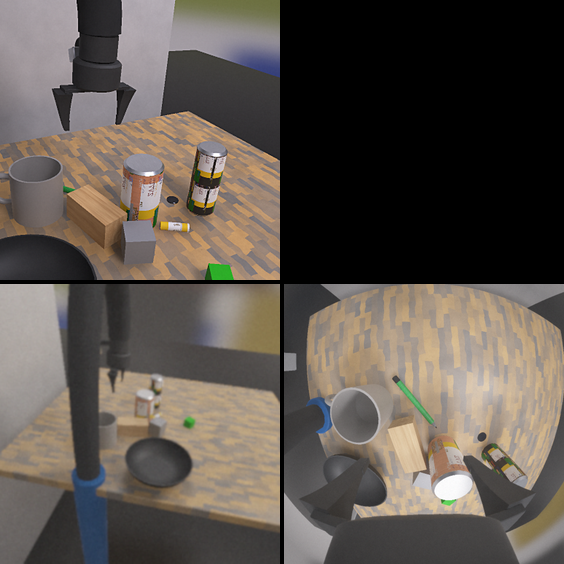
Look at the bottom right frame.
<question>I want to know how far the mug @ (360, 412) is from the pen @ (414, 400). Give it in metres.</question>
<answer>0.116</answer>
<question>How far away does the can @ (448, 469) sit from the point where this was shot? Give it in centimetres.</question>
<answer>16.8</answer>
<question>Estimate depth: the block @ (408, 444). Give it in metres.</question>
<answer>0.224</answer>
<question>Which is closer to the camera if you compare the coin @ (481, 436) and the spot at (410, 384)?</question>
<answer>spot at (410, 384)</answer>
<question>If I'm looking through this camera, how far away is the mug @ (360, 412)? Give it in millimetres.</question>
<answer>245</answer>
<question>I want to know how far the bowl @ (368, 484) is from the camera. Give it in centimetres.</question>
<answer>31.5</answer>
